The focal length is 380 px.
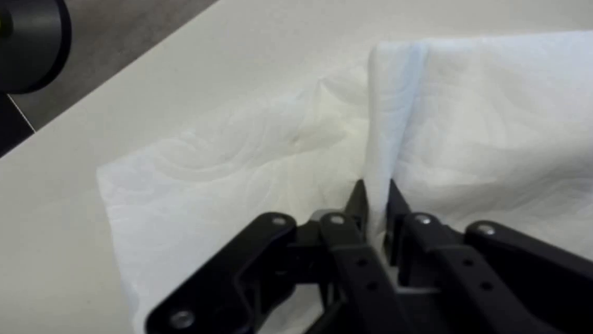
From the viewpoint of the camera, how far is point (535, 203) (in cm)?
16.7

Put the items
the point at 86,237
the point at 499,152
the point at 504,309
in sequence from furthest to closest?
the point at 86,237 → the point at 499,152 → the point at 504,309

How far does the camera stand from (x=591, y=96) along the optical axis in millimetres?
160

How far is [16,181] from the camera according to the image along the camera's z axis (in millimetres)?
199

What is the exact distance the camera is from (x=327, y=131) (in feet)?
0.57

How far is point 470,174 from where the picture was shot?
0.16 m

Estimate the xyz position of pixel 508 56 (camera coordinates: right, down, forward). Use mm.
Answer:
(90, -47, 162)

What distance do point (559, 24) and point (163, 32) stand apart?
103.2 centimetres

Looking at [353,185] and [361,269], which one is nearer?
[361,269]

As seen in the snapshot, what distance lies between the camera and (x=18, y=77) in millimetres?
1048

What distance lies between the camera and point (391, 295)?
3.26 inches

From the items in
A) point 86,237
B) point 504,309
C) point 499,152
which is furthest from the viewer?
point 86,237

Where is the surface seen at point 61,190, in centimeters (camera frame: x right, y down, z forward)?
(-12.1, 1.2, 19.8)

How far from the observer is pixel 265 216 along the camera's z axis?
0.416 feet

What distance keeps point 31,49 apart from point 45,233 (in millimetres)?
1080

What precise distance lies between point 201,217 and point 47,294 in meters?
0.10

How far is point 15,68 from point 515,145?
1.26 m

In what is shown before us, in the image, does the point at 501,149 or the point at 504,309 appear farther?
the point at 501,149

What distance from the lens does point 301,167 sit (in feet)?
0.58

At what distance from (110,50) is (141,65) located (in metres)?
1.01

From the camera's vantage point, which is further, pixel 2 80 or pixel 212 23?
pixel 2 80

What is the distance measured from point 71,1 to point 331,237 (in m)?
1.23

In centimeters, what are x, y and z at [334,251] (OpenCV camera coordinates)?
(1.0, 2.2, 10.2)
